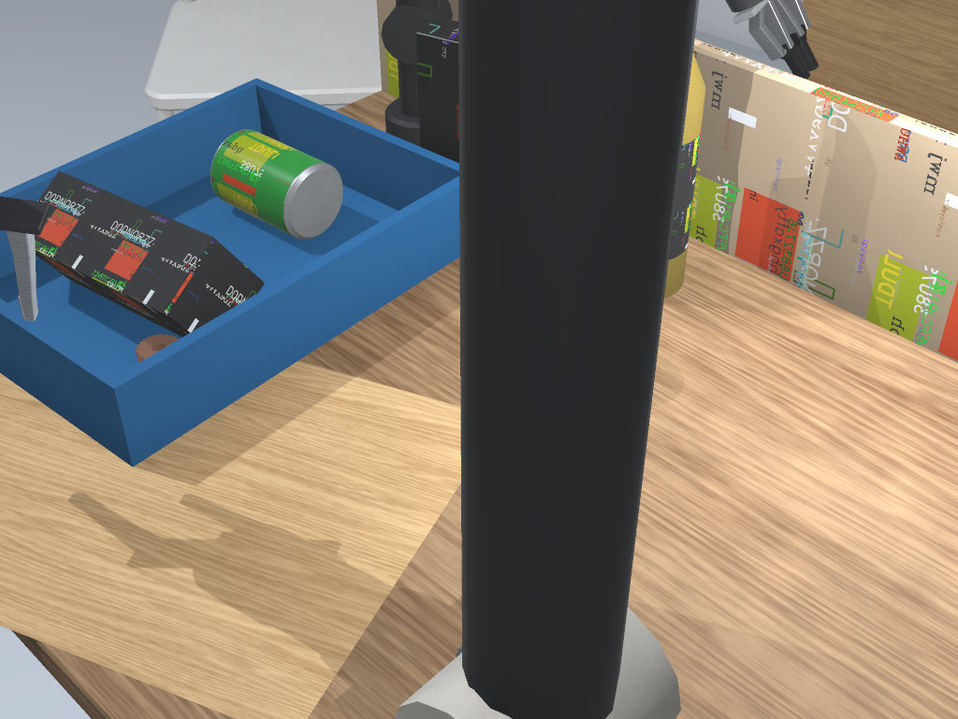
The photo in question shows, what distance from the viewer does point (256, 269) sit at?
3.736ft

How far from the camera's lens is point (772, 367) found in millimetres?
1027

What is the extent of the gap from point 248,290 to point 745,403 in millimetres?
406

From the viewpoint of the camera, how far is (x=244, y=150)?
116.7 cm

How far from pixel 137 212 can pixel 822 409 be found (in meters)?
0.57

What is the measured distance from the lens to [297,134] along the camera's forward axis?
1265 millimetres

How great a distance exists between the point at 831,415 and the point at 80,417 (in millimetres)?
577

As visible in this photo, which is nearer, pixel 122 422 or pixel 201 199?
pixel 122 422

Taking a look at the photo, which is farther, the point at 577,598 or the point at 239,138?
the point at 239,138

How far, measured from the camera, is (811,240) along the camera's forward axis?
3.597 ft

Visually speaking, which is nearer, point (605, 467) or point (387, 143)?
point (605, 467)

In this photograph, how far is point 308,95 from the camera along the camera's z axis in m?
2.06

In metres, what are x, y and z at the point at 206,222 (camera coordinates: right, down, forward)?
(-0.260, -0.131, 1.202)

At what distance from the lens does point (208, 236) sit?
3.179ft

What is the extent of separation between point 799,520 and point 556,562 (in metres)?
0.48

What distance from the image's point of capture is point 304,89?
2058mm

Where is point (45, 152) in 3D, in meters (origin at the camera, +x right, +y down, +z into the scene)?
(-0.979, -0.468, 2.846)
